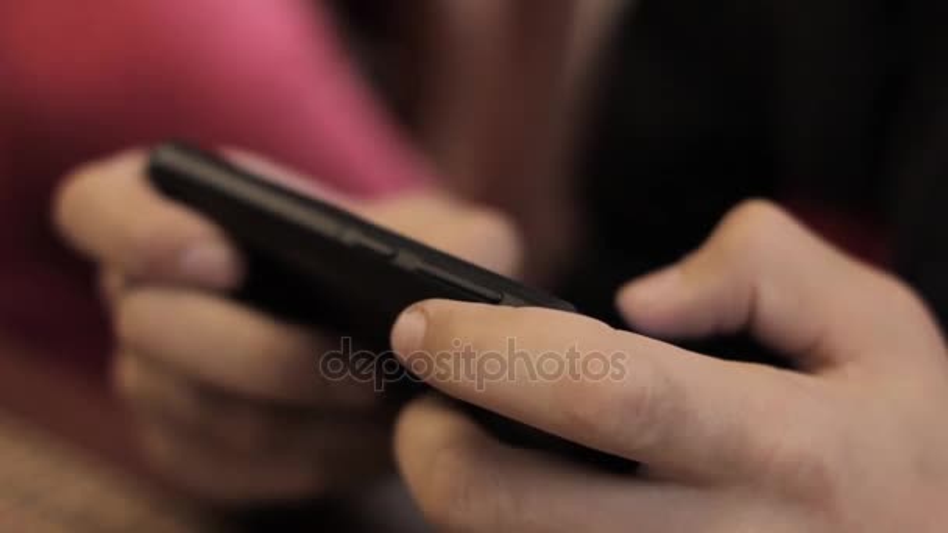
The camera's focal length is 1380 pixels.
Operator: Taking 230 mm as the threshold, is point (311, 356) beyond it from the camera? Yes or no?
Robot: yes
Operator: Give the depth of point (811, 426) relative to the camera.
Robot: About 283 mm from the camera.
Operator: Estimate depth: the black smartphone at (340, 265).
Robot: 307 mm from the camera.
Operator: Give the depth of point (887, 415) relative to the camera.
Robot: The camera is 296 mm from point (887, 415).
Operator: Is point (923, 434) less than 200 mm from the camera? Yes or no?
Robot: no
